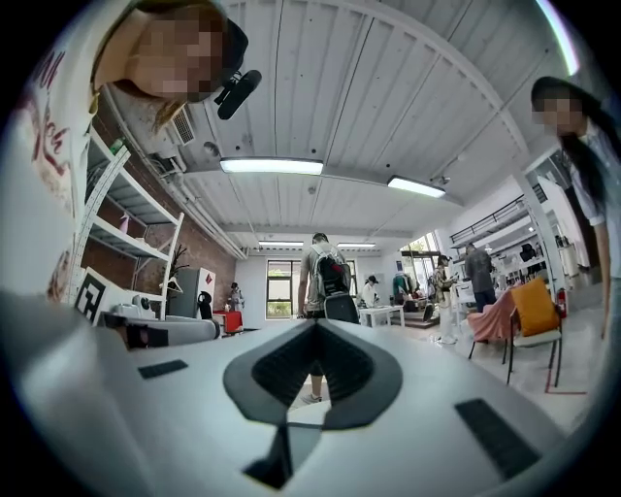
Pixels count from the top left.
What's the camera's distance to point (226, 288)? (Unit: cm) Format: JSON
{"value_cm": 414}
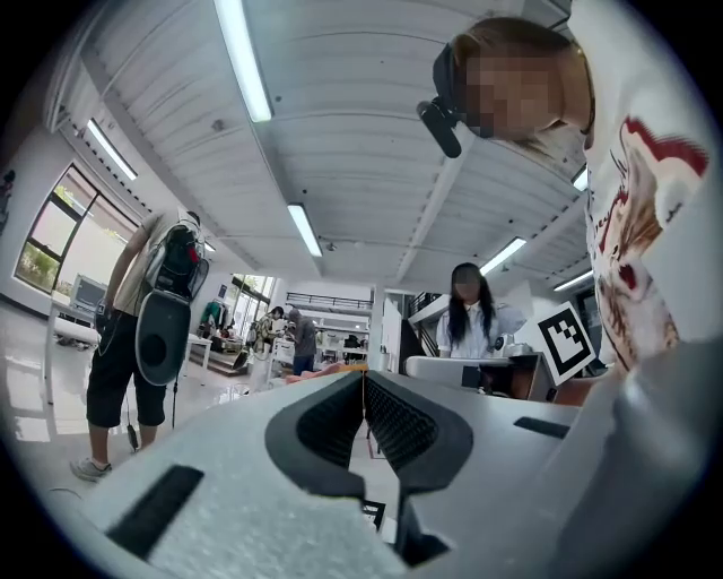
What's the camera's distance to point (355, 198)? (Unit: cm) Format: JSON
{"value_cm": 215}
